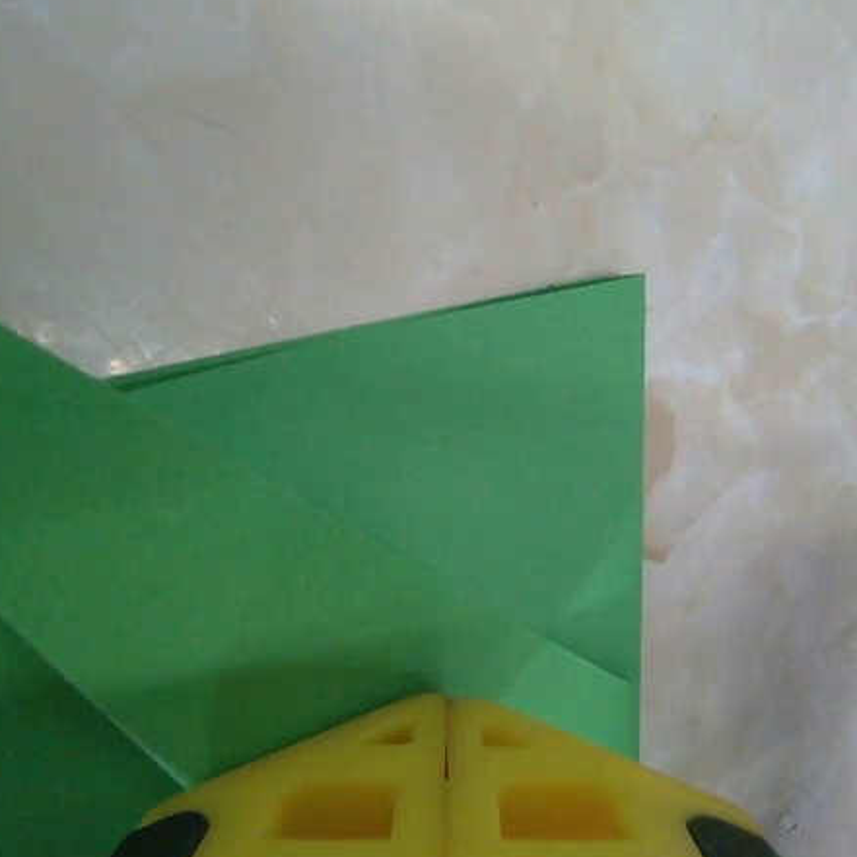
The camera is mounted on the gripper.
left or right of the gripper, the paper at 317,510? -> left
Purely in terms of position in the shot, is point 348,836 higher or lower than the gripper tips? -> lower
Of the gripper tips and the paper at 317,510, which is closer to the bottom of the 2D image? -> the gripper tips
